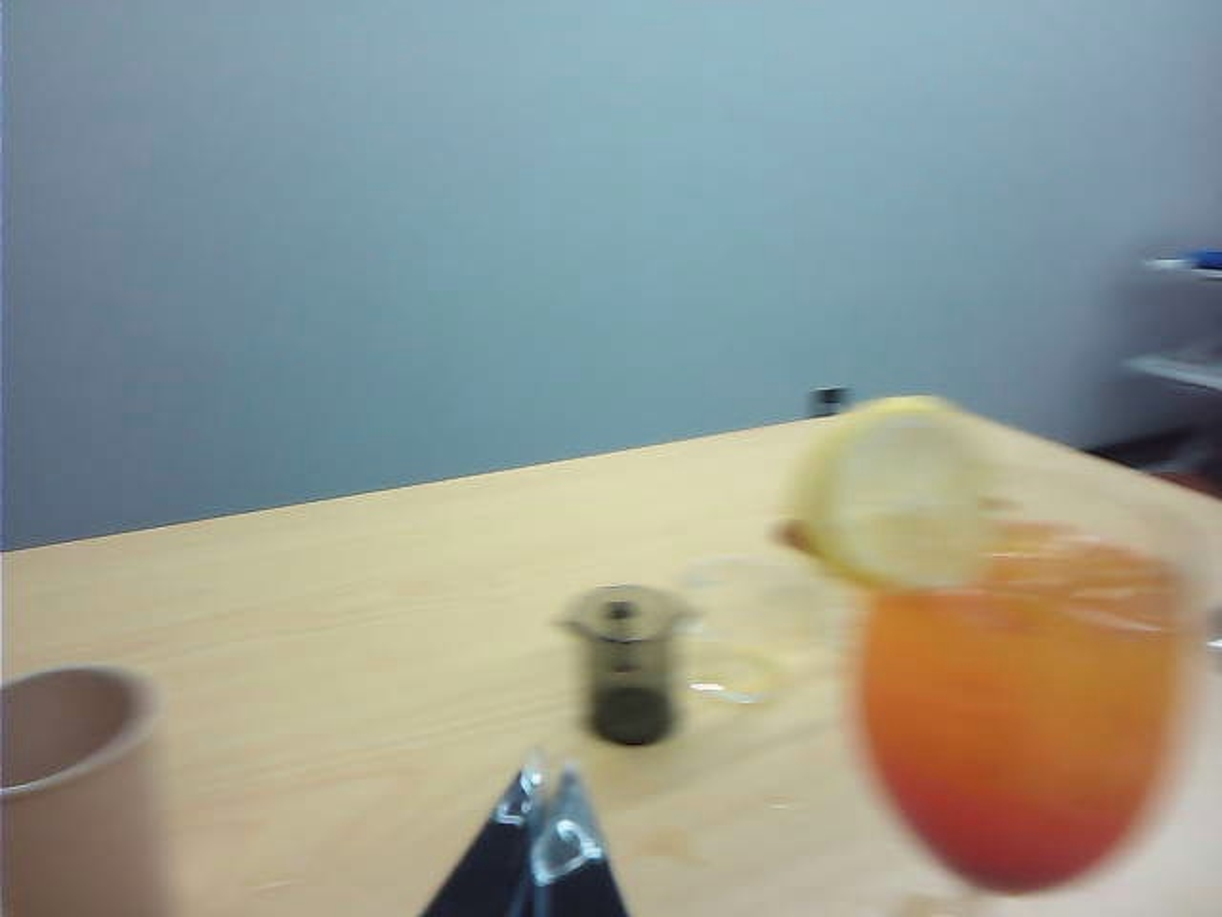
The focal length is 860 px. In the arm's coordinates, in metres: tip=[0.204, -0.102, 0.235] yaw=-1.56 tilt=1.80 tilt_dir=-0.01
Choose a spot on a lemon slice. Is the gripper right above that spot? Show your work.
Lemon slice: pixel (888, 495)
Going straight down, the gripper lands: below the picture
Offset right in the picture ≈ 0.070 m
Offset up in the picture ≈ 0.114 m
Picture right, in the arm's axes = (cos(yaw), sin(yaw)) = (cos(-1.56), sin(-1.56)) = (0.011, -1.000)
Picture up, in the arm's axes = (-sin(yaw), cos(yaw)) = (1.000, 0.011)
Move = offset right × picture right + offset up × picture up = 0.070 × (0.011, -1.000) + 0.114 × (1.000, 0.011) = (0.115, -0.069) m
Goal = tip + move = (0.204, -0.102) + (0.115, -0.069) = (0.319, -0.171) m
Length of the move = √(0.115² + (-0.069)²) = 0.134 m
Lined up (within 0.02 m)? 0.134 ≥ 0.02, so no
